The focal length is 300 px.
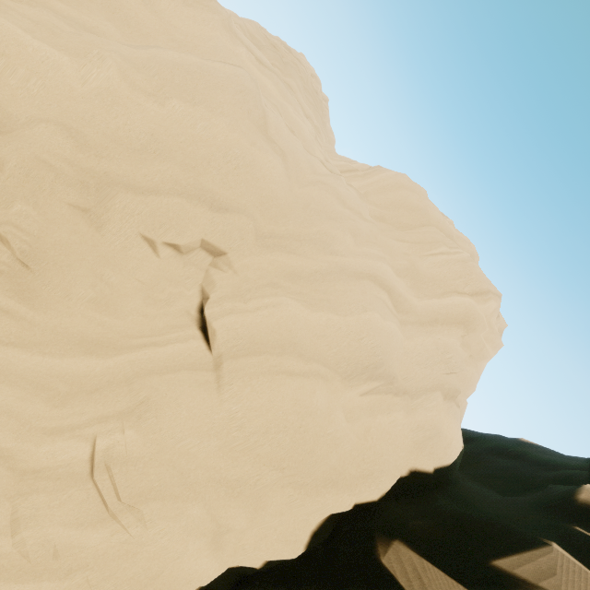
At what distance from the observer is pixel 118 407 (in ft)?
19.5

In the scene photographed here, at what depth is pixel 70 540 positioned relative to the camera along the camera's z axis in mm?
5086

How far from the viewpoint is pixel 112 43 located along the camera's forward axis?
629 cm

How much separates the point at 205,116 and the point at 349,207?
436 centimetres

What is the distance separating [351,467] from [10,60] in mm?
10604

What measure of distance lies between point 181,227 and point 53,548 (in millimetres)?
6253

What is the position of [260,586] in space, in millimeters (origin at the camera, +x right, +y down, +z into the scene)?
(-898, 7576, 7660)

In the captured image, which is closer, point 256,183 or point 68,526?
point 68,526

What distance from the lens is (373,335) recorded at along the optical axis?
673 centimetres

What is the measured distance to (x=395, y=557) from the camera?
5.37 metres

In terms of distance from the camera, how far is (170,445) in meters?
5.55

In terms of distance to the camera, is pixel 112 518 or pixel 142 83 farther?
pixel 142 83

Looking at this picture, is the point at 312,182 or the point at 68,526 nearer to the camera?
the point at 68,526

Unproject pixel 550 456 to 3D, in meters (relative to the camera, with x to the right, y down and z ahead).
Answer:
(8.27, 5.23, 9.54)

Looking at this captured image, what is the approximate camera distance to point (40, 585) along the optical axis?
4984mm

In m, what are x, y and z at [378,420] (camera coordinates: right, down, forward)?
(2.00, 3.02, 7.08)

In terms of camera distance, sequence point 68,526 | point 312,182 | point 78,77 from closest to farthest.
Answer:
point 68,526 < point 78,77 < point 312,182

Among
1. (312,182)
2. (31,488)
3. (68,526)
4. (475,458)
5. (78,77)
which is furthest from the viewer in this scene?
(475,458)

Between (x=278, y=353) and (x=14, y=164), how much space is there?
6.12m

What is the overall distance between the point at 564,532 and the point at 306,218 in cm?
803

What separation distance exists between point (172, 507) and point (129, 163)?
674cm

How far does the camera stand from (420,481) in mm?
7305

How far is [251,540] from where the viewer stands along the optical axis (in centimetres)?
610
